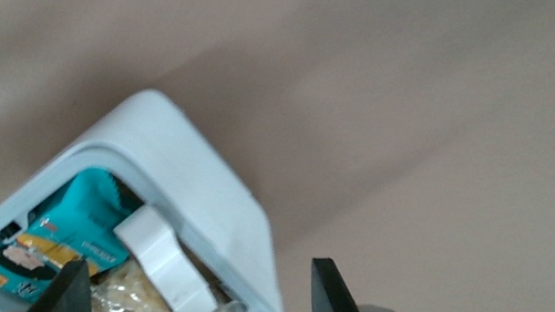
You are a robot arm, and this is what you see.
Q: What about the white bent strip, within 6 centimetres of the jaw tips?
A: yes
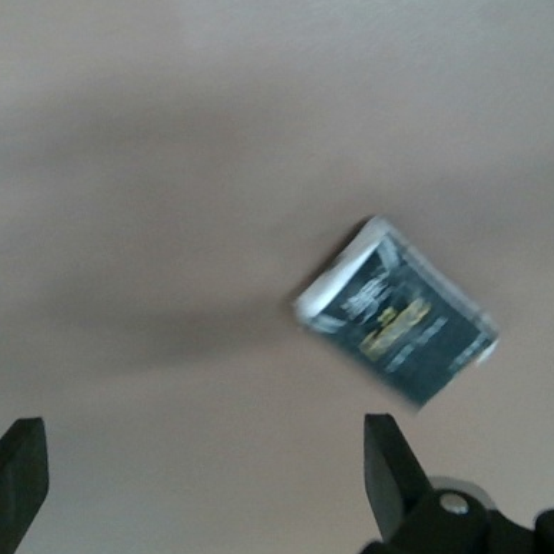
Q: What about the black foil packet at (400, 331), within 20 centimetres of the jaw tips?
A: yes
